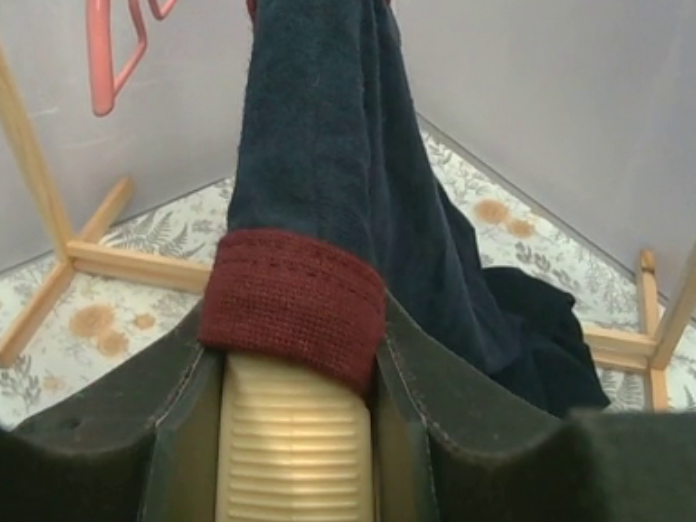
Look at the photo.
Not the length, the width: how wide is the maroon-edged strap located at 295,298?
(A) 33 millimeters
(B) 17 millimeters
Answer: B
Roughly how long would you say the maroon-edged strap located at 295,298 is? [mm] No need to be exact.
Answer: 26 millimeters.
Estimate the distance between the camera and the maroon-edged strap located at 295,298.
(A) 201 millimeters
(B) 96 millimeters
(C) 46 millimeters
Answer: B
